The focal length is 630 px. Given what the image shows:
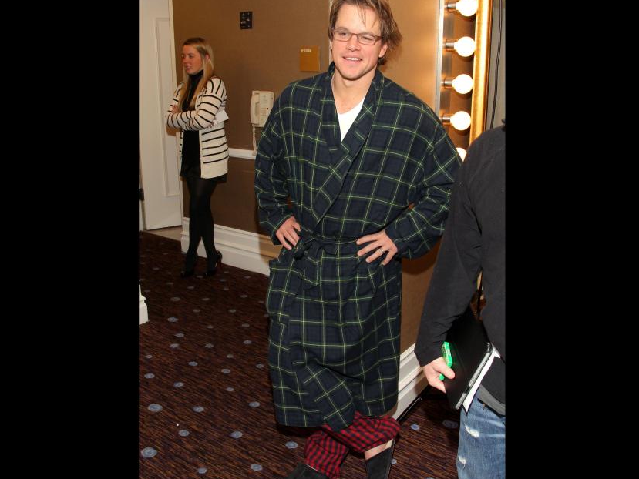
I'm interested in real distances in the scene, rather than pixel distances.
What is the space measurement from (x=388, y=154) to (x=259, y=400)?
1440 mm

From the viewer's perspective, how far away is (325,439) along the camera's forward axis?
2.22m

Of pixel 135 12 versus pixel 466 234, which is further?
pixel 466 234

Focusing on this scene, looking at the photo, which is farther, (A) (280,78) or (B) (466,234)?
(A) (280,78)

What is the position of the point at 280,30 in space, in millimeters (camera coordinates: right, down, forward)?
(-247, -1343, 4026)

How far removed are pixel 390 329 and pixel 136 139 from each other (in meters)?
1.69

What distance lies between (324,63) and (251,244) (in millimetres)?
1473

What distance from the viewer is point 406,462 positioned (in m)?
2.38

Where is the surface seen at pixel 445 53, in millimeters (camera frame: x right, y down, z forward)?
(488, -719, 2419)

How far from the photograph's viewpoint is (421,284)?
2.67 m

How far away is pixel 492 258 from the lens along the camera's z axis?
1.19 meters

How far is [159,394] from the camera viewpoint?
2.88 m

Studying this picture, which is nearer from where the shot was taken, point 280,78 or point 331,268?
point 331,268

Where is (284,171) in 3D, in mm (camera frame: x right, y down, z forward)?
(-121, -233, 2139)

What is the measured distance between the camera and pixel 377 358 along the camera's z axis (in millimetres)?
2089

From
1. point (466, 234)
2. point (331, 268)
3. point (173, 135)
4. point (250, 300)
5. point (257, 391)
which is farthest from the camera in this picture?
point (173, 135)

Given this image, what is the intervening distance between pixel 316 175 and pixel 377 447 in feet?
3.24

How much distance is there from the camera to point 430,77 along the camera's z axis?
242 cm

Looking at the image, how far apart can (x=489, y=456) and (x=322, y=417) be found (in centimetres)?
88

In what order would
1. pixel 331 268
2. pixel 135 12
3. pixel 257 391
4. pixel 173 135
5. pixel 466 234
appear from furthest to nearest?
pixel 173 135, pixel 257 391, pixel 331 268, pixel 466 234, pixel 135 12

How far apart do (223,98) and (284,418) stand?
2638 mm

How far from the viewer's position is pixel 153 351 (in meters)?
3.33

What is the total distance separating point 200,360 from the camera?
322 centimetres
